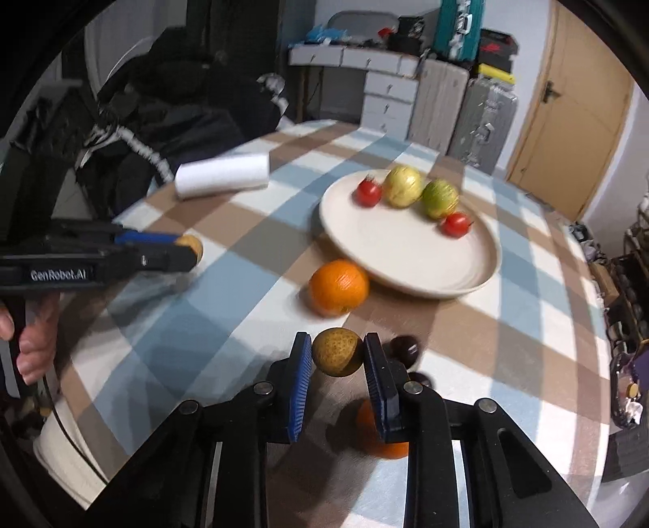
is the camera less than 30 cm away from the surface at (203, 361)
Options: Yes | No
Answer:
Yes
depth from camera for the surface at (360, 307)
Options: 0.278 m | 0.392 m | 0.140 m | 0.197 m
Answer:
0.197 m
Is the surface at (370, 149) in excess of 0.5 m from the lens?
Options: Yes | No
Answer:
No
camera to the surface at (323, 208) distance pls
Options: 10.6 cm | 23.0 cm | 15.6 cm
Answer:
23.0 cm
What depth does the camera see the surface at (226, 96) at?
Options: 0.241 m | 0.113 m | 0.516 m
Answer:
0.516 m
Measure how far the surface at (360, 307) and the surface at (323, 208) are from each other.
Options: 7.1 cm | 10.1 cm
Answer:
10.1 cm
